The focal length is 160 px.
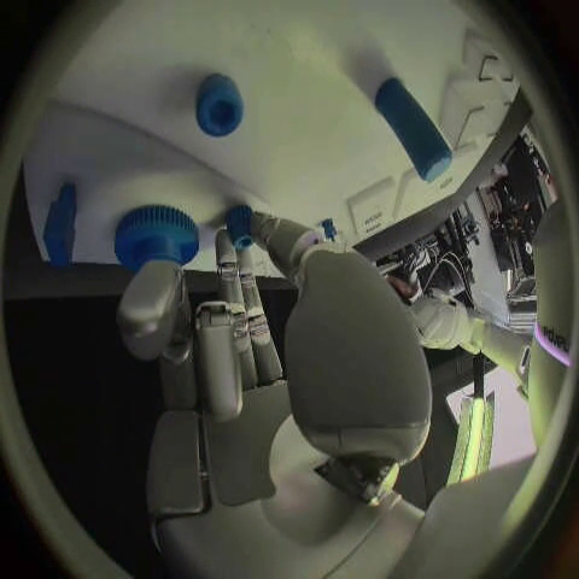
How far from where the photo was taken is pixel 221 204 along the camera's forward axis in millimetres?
100

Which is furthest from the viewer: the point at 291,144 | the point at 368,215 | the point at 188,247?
the point at 368,215

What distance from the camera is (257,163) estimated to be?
0.261 ft

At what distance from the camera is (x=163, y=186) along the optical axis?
6.7 centimetres

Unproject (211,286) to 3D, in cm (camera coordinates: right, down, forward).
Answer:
(-11.9, -0.4, 24.8)

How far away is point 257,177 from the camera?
91 millimetres

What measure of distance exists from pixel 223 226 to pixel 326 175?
8.5cm

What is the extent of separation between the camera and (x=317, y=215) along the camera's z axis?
15.9cm

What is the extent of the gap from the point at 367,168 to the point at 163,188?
5.62 inches

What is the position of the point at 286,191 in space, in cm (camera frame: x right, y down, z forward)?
(0.1, -5.7, 11.0)

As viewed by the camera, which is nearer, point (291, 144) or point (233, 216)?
point (291, 144)

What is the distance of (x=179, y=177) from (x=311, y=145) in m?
0.073

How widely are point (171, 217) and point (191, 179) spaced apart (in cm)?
2.4

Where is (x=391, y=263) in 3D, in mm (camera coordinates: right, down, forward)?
(1034, -200, 1371)

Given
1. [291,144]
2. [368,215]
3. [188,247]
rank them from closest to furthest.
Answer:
[291,144] → [188,247] → [368,215]

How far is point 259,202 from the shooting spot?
0.370 ft

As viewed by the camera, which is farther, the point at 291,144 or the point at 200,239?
the point at 200,239

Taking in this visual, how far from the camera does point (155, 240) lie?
0.256ft

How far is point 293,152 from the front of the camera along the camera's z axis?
78 millimetres

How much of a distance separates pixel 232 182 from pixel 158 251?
56 millimetres

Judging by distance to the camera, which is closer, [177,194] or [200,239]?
[177,194]

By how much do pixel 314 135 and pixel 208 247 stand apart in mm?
116

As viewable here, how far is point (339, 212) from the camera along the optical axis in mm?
168
